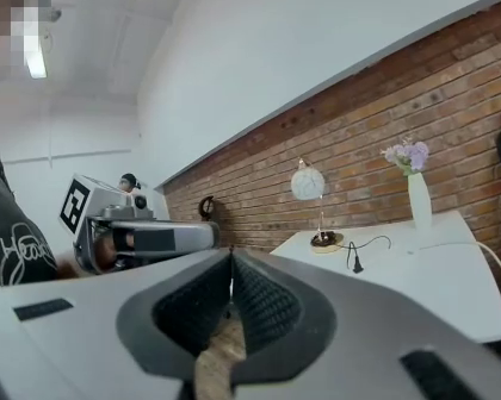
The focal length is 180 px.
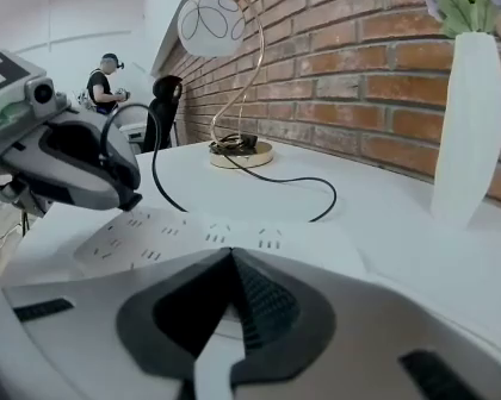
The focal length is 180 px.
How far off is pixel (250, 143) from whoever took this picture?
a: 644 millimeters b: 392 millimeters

b

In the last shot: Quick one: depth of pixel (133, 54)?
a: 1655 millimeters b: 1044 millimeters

a

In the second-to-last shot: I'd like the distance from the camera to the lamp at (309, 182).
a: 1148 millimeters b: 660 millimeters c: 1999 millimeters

b

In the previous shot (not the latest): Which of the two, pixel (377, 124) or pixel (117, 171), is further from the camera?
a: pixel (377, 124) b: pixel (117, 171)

b

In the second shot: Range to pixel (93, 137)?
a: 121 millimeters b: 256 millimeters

a

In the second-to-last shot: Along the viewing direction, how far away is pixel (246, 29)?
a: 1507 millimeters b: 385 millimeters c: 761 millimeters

c

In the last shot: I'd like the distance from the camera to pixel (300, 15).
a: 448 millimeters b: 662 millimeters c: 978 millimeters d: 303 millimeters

d

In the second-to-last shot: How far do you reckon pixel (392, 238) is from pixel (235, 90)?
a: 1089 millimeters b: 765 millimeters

a

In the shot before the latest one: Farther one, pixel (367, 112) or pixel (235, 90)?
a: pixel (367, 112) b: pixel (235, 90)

b

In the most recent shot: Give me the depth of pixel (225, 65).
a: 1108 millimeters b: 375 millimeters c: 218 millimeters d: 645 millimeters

d

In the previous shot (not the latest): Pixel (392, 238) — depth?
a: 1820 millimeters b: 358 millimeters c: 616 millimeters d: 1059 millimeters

c

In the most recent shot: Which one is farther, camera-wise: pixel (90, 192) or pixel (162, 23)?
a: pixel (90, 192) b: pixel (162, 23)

b

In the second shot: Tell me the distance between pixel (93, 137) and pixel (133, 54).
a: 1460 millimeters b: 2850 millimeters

b

